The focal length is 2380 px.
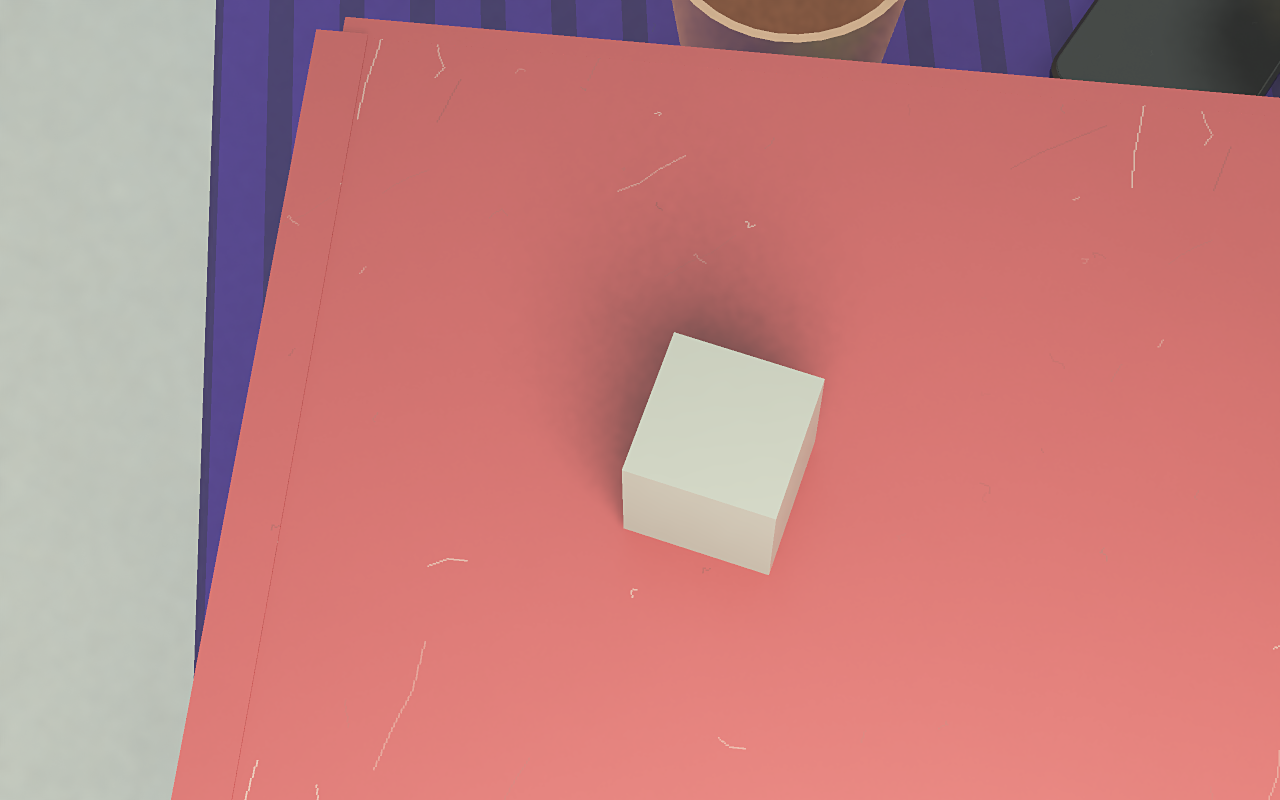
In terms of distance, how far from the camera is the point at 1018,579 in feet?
1.273

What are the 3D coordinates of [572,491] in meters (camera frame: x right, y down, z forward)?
(-0.011, 0.015, 0.395)

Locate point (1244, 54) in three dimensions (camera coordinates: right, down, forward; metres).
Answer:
(0.218, -0.124, 0.858)

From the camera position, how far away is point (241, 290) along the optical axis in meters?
0.831

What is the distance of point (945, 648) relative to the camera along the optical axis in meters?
0.383

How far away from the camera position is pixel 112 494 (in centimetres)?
171.4

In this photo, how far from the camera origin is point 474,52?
1.409 feet

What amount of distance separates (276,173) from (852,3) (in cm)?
21.2

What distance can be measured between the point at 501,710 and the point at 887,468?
0.076 m

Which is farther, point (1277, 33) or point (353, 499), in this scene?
point (1277, 33)

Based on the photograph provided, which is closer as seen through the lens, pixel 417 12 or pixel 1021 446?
pixel 1021 446

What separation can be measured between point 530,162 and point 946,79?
2.99 inches

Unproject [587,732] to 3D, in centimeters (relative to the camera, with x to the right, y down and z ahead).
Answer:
(-0.8, 5.3, 37.8)

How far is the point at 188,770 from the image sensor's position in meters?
0.375

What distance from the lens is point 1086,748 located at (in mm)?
376

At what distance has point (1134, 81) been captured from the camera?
0.854 m

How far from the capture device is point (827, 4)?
840mm

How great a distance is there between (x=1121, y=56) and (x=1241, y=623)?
50.6 centimetres

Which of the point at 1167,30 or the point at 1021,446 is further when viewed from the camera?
the point at 1167,30

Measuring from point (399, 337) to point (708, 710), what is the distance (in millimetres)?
84

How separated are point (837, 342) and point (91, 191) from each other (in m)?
1.488
